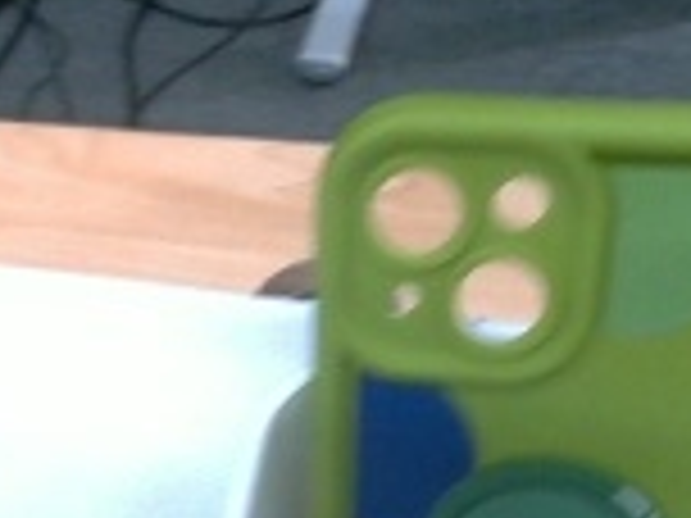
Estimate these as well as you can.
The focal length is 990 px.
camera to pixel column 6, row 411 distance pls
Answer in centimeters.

27.8

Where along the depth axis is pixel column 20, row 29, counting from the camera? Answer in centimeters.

158.1

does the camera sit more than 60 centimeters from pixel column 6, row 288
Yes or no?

No.

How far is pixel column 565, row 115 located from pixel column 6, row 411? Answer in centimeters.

19.7

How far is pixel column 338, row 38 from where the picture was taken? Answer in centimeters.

146.6

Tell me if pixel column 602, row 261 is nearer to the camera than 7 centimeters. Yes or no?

No.

